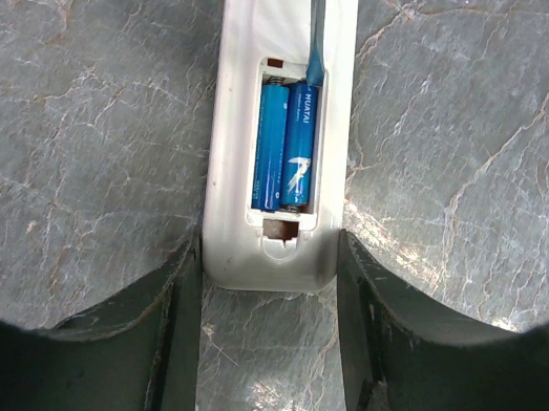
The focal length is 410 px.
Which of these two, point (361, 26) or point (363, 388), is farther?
point (361, 26)

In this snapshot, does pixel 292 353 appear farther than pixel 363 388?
Yes

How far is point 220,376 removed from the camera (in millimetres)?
154

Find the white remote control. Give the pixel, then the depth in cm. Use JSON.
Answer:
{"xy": [283, 2], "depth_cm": 13.5}

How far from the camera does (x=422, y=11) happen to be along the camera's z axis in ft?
0.550

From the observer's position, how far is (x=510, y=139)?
0.566 ft

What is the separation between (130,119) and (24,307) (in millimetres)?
76

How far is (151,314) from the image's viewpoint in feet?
0.266

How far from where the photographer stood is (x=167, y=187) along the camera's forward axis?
152 mm

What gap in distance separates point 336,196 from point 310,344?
0.194 ft

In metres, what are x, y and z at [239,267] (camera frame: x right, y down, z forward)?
(-0.011, 0.020, 0.136)

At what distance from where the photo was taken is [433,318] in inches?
2.97

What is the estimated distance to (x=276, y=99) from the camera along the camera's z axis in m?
0.137

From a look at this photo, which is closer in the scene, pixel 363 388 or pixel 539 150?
pixel 363 388

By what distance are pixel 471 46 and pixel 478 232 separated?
3.10 inches

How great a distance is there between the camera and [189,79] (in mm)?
154

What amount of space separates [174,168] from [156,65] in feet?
0.129

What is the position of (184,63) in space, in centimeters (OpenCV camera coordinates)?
(-3.4, -5.4, 15.4)
